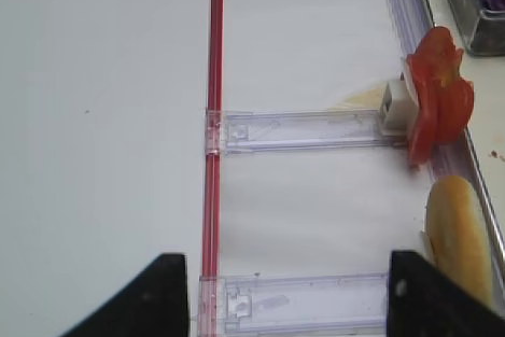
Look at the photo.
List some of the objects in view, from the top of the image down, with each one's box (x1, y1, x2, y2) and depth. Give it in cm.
red tomato slice: [407, 55, 438, 166]; 35.0 cm
red tomato slice: [435, 78, 474, 144]; 35.3 cm
clear plastic rail: [206, 109, 406, 154]; 40.5 cm
bread roll: [425, 175, 492, 307]; 26.1 cm

